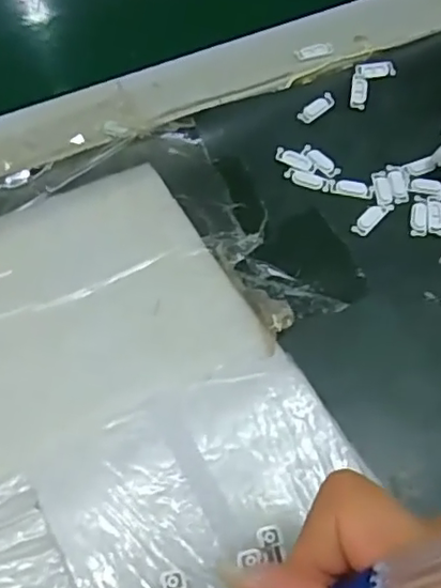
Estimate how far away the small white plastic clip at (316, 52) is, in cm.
36.4
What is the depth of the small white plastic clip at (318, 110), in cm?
35.2
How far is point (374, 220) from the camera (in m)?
0.322
